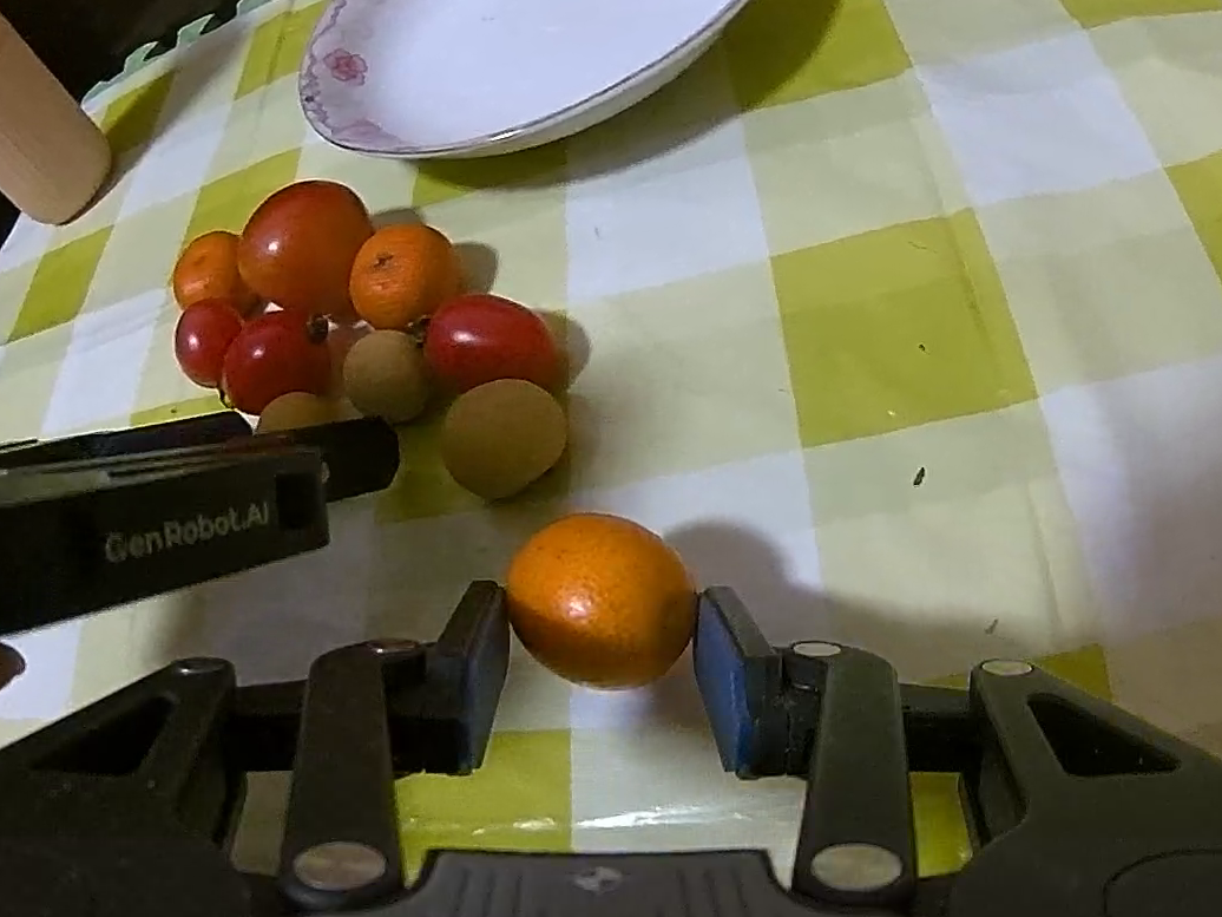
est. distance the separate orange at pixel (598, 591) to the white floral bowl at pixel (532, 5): 0.25 metres.
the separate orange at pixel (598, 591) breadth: 0.03 metres.
